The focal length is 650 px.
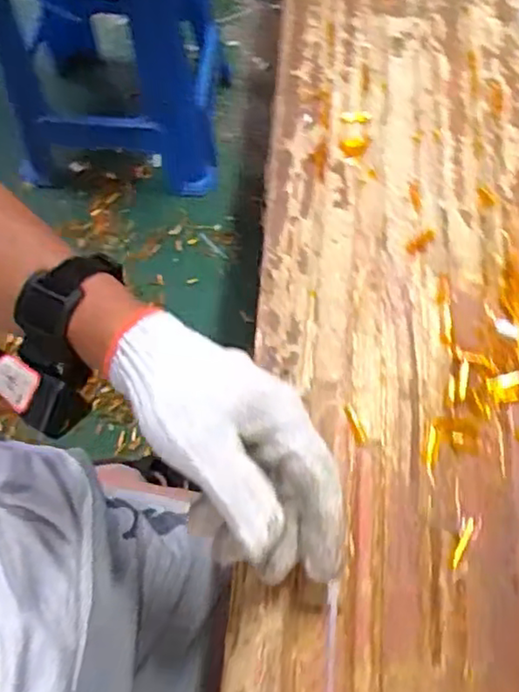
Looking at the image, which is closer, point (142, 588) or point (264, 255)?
point (264, 255)

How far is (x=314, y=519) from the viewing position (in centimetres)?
33.8

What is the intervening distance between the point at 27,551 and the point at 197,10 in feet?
4.255

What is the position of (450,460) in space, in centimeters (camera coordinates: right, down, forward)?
(11.8, 7.0, 40.4)

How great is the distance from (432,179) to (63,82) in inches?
48.27

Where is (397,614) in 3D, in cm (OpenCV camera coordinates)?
(7.7, 14.8, 37.2)

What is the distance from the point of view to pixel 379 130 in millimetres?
514

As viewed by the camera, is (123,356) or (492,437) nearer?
(123,356)

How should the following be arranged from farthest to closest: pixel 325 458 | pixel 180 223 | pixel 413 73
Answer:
1. pixel 180 223
2. pixel 413 73
3. pixel 325 458

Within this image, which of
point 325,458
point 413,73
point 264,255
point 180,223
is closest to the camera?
point 325,458

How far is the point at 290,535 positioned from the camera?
35.3cm

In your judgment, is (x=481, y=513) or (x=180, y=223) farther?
(x=180, y=223)

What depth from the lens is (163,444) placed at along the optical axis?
1.119 feet

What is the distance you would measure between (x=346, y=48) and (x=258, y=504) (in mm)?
421

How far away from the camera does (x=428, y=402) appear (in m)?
0.421

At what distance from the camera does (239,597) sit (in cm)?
37.5

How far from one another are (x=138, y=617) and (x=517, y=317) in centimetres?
36.8

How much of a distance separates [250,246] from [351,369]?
94.0cm

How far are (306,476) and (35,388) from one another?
0.164 m

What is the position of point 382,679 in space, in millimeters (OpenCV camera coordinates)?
(66, 175, 360)

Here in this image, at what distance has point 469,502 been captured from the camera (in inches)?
15.47

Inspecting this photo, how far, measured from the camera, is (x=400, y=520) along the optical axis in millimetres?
391

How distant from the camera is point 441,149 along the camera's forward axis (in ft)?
1.669
